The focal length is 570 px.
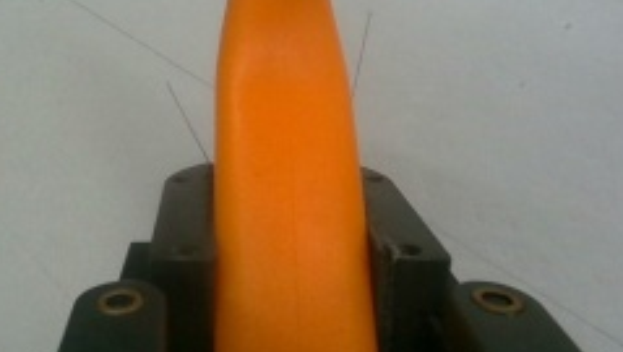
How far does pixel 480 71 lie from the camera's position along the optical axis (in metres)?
0.207

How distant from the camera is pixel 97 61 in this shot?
233mm

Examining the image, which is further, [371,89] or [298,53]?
[371,89]

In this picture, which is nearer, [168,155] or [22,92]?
[168,155]

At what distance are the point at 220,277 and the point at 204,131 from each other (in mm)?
134

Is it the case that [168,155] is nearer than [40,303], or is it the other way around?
[40,303]

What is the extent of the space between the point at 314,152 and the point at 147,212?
12.1 centimetres

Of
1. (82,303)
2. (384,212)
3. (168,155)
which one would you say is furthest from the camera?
(168,155)

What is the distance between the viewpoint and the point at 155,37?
0.235 metres

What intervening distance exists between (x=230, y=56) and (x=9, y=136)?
0.538 ft

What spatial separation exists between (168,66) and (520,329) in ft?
0.615

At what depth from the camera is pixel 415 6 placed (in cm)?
22.6

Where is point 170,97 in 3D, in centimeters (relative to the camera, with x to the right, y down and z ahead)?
(-5.5, -3.1, 21.7)

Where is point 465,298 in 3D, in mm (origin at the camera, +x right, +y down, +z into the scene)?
(19, 15, 75)

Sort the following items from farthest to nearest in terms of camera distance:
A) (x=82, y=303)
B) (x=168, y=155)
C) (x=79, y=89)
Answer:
(x=79, y=89)
(x=168, y=155)
(x=82, y=303)

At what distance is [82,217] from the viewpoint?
0.639ft

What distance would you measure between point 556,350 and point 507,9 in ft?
0.587

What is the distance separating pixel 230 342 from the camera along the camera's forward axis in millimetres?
76

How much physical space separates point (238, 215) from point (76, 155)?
0.490ft

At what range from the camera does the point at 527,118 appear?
0.196m

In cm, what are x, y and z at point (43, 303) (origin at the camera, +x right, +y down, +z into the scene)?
(-9.0, 4.3, 18.0)

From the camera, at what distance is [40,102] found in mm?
225

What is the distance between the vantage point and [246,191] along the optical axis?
0.279 feet
